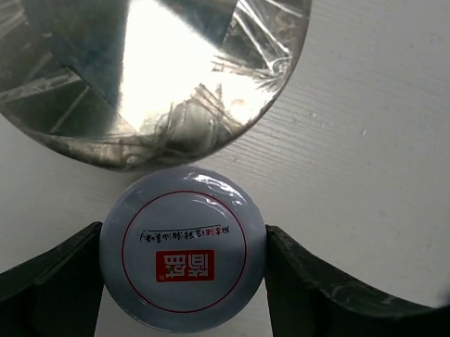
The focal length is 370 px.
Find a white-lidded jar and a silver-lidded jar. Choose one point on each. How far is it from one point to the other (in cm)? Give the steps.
White-lidded jar: at (185, 249), depth ≈ 12.7 cm
Silver-lidded jar: at (127, 60), depth ≈ 6.7 cm
Offset in the image plane ≈ 4.5 cm
Depth offset = 12.7 - 6.7 = 6.0 cm
Distance = √(offset in the image plane² + depth offset²) = √(4.5² + 6.0²) = 7.5 cm
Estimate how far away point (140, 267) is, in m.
0.127
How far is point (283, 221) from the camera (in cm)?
23.1
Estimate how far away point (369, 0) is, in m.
0.225
